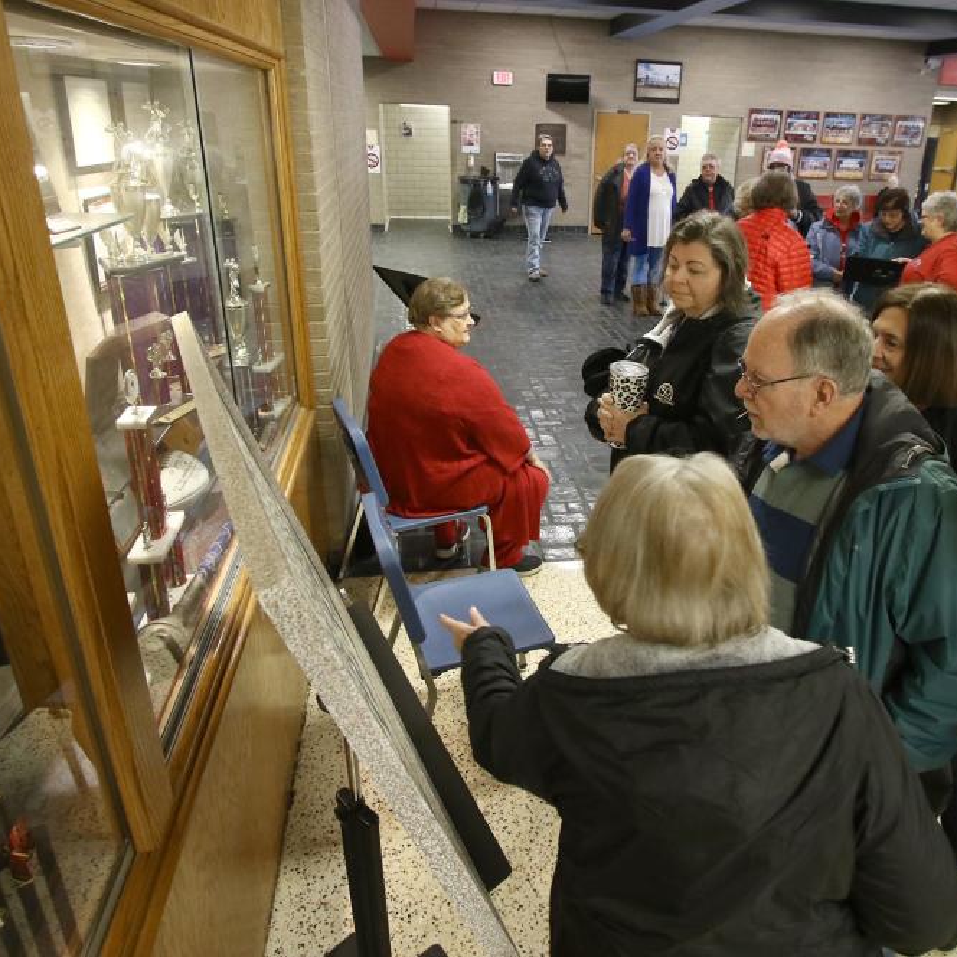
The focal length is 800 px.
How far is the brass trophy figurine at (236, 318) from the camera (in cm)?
272.5
